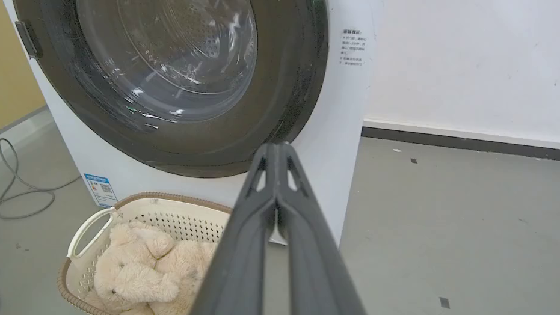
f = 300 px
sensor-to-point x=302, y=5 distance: 32.7 centimeters
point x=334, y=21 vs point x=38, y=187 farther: Point x=38, y=187
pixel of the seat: Seat not found
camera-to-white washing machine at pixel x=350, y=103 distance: 42.9 centimeters
